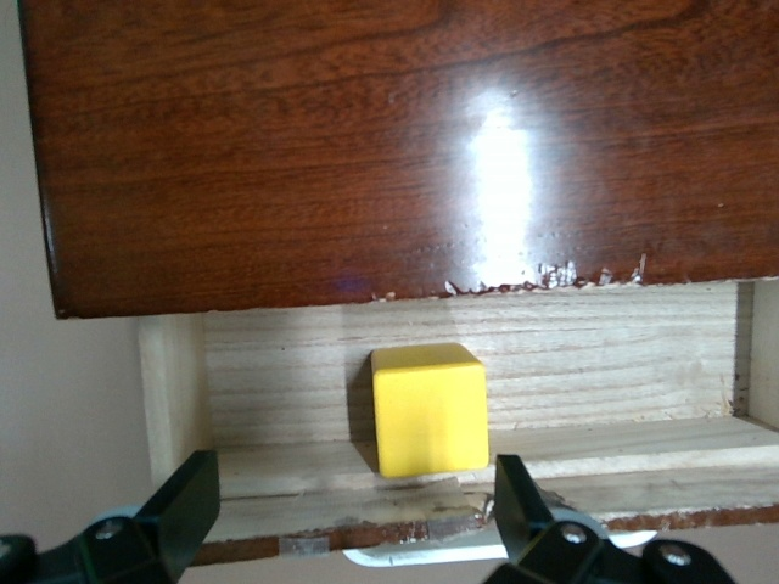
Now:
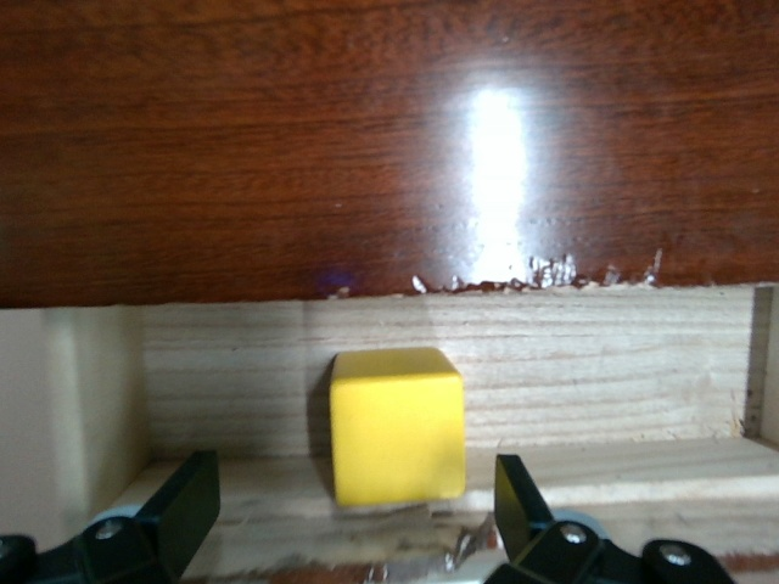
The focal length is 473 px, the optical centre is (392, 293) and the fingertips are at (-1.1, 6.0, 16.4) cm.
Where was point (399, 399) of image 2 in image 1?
[431, 386]
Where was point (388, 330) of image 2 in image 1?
[416, 329]
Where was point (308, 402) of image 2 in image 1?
[348, 393]
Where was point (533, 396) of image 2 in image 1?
[544, 383]
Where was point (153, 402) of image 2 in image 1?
[215, 396]
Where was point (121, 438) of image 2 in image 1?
[193, 426]
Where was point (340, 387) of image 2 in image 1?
[378, 378]
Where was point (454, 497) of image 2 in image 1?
[479, 469]
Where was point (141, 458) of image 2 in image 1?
[207, 444]
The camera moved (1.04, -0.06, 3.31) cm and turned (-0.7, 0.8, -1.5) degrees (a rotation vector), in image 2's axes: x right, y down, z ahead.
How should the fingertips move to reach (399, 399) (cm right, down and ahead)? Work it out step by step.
Match in image 1: (431, 386)
Lens distortion: small
Corrected for the turn = (431, 386) rotated by (0.7, -0.8, 1.5) degrees = (422, 381)
Disparity in x = 422 - 399 = 23 px
Pixels from centre = 422 - 392 = 30 px
Depth = (focal length * move right - pixels from centre * move ahead) / disparity = (473 * 1.04 - 30 * 3.31) / 23 = (491.92 - 99.3) / 23 = 392.62 / 23 = 17.1 cm
Right of the camera = (x - centre x) * depth / focal length = (399 - 392) * 17.1 / 473 = 0.3 cm
Down from the camera = (y - centre y) * depth / focal length = (399 - 293) * 17.1 / 473 = 3.8 cm
Offset = (right, down, depth) - fingertips = (0.3, 3.8, 17.1) - (-1.1, 6.0, 16.4) = (1.4, -2.2, 0.7) cm
Would closing now pinch that exact spot? no
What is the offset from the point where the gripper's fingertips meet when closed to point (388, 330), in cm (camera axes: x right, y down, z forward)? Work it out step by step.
Match in image 1: (416, 329)
Lens distortion: small
Corrected for the turn = (416, 329) rotated by (0.7, -0.8, 1.5) degrees = (408, 324)
Disparity in x = 408 - 388 = 20 px
Pixels from centre = 408 - 392 = 16 px
Depth = (focal length * move right - pixels from centre * move ahead) / disparity = (473 * 1.04 - 16 * 3.31) / 20 = (491.92 - 52.96) / 20 = 438.96 / 20 = 21.9 cm
Right of the camera = (x - centre x) * depth / focal length = (388 - 392) * 21.9 / 473 = -0.2 cm
Down from the camera = (y - centre y) * depth / focal length = (330 - 293) * 21.9 / 473 = 1.7 cm
Offset = (right, down, depth) - fingertips = (-0.2, 1.7, 21.9) - (-1.1, 6.0, 16.4) = (0.9, -4.3, 5.5) cm
Would closing now pinch that exact spot? no
